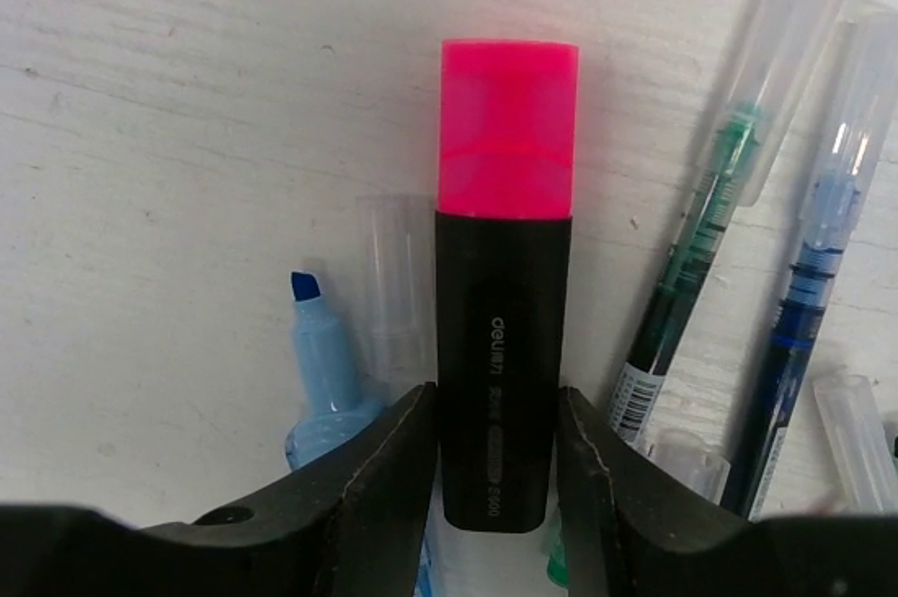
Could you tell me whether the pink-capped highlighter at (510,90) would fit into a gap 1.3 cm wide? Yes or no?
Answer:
No.
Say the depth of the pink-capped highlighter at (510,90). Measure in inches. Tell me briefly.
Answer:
The distance between the lens and the pink-capped highlighter at (510,90) is 4.5 in.
